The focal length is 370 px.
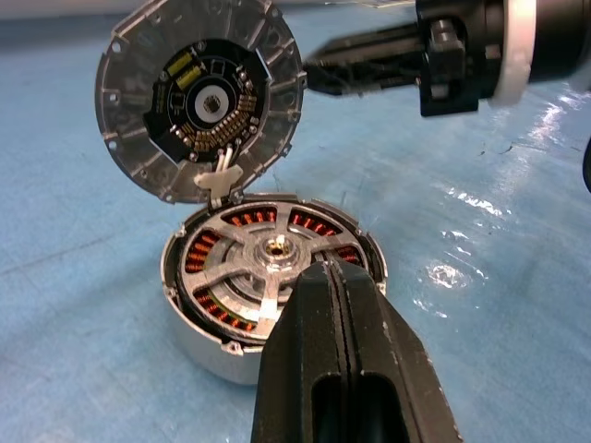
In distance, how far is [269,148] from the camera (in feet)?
0.548

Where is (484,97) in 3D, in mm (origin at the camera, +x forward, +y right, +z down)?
(167, 87, -59)

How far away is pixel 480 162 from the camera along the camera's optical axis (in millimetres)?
293

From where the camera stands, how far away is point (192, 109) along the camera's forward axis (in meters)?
0.144

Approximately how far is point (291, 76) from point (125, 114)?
0.225 ft

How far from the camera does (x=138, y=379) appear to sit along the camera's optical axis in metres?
0.141

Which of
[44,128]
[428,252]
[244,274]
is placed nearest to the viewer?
[244,274]

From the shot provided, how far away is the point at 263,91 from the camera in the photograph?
0.155 m

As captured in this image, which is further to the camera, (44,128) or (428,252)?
(44,128)

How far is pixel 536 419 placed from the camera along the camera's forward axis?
14.7 cm

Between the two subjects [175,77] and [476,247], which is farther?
[476,247]

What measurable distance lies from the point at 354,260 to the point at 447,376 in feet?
0.212

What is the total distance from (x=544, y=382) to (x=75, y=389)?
7.60 inches

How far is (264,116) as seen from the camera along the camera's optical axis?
0.160 meters

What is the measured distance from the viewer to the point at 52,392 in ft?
0.440

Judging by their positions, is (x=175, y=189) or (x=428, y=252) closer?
(x=175, y=189)

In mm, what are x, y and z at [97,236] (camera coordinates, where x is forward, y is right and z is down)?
(195, -106, 6)

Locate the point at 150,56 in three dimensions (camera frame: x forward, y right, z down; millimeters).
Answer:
(123, -49, -58)

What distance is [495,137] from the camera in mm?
333

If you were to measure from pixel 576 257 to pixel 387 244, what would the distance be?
4.84 inches

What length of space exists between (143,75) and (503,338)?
191 mm

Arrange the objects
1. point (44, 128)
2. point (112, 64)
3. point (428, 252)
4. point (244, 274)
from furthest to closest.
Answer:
point (44, 128)
point (428, 252)
point (244, 274)
point (112, 64)

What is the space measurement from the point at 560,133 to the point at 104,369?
1.401ft
